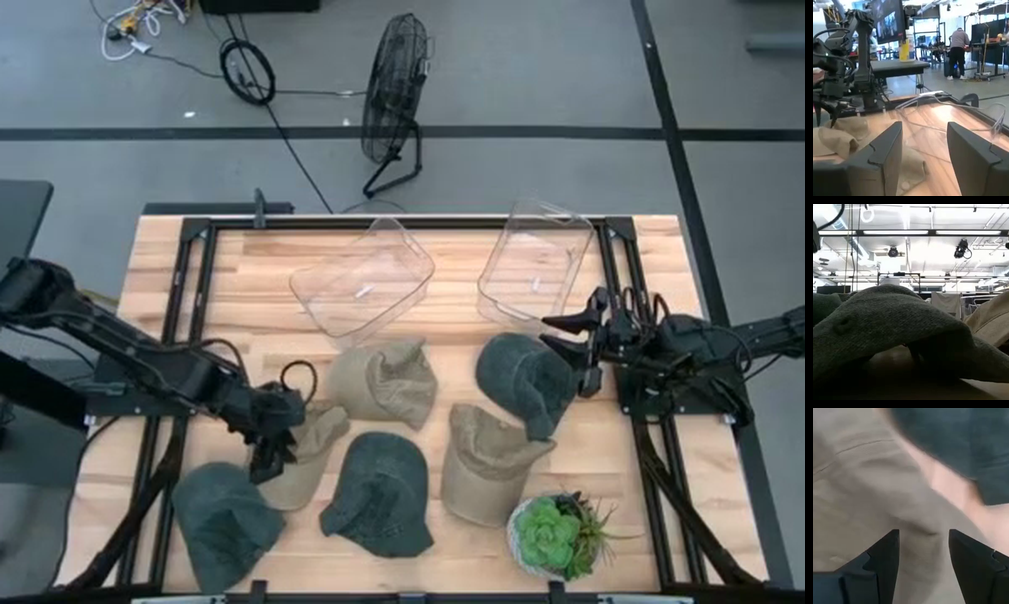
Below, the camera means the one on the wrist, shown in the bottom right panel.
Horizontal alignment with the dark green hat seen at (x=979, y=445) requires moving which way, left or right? Right!
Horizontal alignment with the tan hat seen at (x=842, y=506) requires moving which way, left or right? Left!
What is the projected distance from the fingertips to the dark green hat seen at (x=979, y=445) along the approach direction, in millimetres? Around 120 millimetres to go.
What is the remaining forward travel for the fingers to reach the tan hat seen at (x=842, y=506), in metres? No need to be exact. About 0.04 metres.
